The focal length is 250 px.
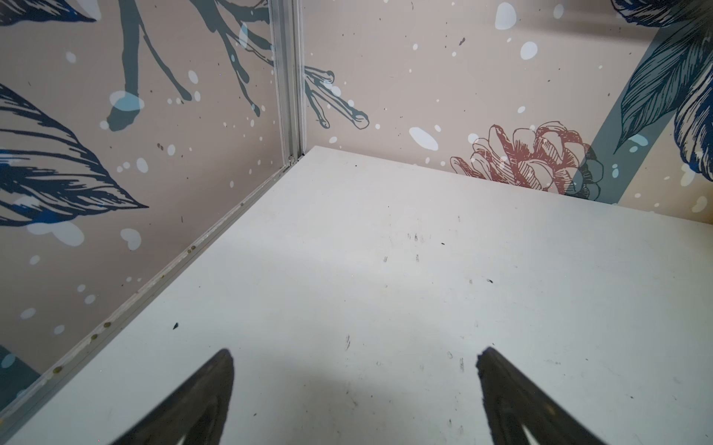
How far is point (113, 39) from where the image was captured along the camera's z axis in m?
0.23

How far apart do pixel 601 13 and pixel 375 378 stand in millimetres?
533

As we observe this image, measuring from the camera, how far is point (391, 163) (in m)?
0.51

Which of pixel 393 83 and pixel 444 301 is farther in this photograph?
pixel 393 83

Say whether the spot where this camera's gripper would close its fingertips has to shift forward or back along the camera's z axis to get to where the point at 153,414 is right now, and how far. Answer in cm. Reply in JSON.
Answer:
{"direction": "back", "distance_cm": 2.9}

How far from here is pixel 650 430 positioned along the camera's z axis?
0.19 m

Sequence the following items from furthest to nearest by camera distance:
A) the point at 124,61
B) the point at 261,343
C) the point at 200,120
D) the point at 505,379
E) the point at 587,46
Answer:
1. the point at 587,46
2. the point at 200,120
3. the point at 124,61
4. the point at 261,343
5. the point at 505,379

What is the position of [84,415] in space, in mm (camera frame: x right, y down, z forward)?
(-181, 124, 167)

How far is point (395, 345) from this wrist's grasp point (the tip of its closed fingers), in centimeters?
14.2

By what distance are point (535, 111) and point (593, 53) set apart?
0.309 feet

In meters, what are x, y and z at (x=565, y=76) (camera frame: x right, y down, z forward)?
(0.333, -0.209, 0.397)

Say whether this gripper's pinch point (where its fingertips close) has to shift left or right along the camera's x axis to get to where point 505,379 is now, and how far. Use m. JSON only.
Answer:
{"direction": "right", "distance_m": 0.048}

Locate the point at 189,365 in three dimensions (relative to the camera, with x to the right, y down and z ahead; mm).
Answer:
(-128, 108, 194)

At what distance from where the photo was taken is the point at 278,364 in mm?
200

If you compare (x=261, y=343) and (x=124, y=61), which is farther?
(x=124, y=61)

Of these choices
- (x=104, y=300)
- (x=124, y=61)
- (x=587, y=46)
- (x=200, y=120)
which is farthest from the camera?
(x=587, y=46)

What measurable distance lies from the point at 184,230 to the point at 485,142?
51.6 centimetres

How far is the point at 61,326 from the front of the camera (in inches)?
9.04

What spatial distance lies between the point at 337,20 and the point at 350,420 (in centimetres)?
52.0

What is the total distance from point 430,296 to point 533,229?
0.23 metres

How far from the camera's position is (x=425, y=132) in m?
0.49

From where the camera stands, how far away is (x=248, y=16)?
373mm

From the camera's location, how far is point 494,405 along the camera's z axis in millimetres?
84

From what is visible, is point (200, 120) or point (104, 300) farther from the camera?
point (200, 120)

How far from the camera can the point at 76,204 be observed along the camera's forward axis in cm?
22.3

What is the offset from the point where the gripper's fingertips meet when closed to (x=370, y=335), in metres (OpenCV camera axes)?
(0.015, 0.048, 0.131)

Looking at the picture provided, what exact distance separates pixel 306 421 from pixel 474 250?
0.26 m
